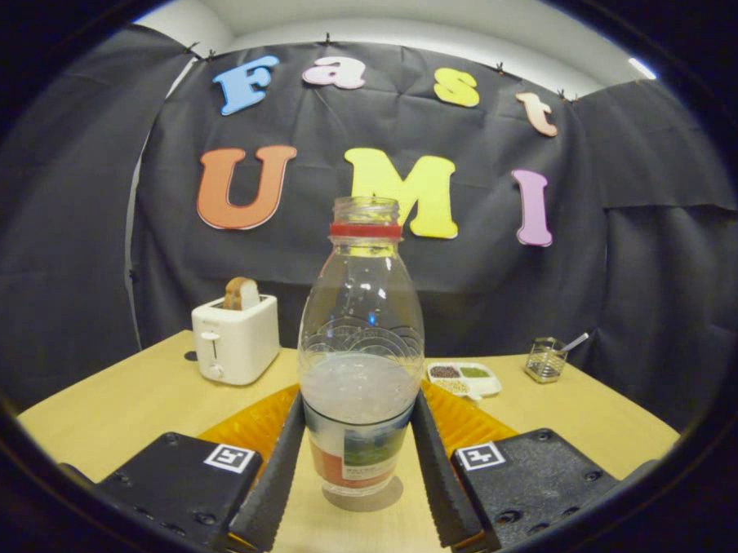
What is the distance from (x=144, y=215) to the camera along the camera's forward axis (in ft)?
1.96

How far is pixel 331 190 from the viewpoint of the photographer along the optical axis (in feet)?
2.27

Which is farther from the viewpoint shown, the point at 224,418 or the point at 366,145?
the point at 366,145

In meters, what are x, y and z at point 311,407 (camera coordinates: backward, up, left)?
(-0.102, -0.066, 0.025)

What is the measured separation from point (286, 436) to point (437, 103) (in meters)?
1.06

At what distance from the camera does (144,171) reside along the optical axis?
1.878 feet

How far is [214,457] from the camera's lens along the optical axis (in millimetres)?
55

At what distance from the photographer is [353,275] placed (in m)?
0.10

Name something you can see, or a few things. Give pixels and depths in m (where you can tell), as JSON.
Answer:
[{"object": "uncapped juice bottle", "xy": [360, 364], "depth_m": 0.096}, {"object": "bench", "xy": [136, 413]}]

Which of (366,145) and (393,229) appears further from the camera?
(366,145)

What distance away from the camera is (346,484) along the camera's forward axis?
0.11m

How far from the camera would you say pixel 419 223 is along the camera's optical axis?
2.379 ft

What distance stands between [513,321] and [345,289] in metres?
0.85

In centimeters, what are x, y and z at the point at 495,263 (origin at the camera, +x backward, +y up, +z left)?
(-75.5, 4.9, -38.8)

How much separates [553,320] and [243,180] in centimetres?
115.6

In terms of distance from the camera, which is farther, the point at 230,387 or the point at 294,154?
the point at 294,154

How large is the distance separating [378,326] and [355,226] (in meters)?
0.04

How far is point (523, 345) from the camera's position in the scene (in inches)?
31.40
